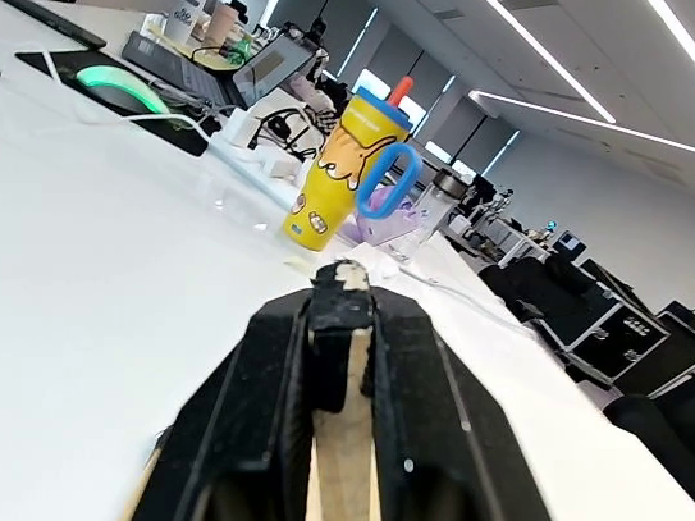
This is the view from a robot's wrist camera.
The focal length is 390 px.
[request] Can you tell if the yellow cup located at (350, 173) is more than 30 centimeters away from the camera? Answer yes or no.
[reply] yes
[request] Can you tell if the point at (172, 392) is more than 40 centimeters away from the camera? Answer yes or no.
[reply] no
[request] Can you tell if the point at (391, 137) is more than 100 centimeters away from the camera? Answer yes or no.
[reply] no
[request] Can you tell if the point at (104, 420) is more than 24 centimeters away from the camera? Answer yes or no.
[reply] no
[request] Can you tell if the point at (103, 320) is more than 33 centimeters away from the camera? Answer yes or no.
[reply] no
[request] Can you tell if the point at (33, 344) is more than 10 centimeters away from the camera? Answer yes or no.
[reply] yes
